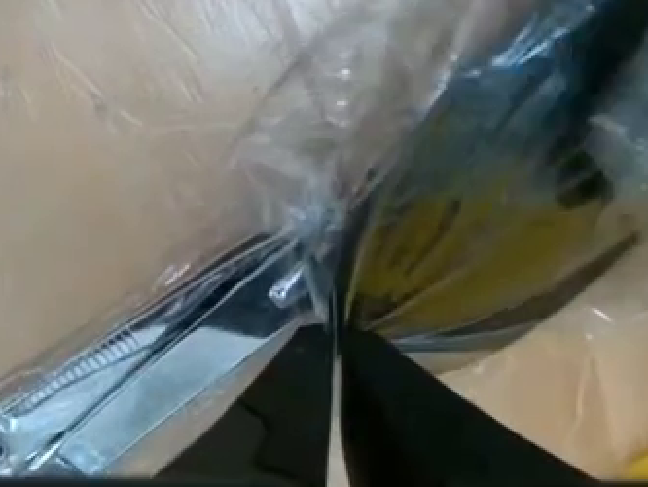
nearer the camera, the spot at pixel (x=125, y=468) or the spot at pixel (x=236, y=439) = the spot at pixel (x=236, y=439)
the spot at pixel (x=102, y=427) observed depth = 11.5 centimeters
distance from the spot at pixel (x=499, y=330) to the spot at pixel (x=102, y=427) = 8.5 centimeters
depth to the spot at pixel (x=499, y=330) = 14.1 centimeters
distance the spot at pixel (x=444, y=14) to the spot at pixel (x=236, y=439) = 9.6 centimeters
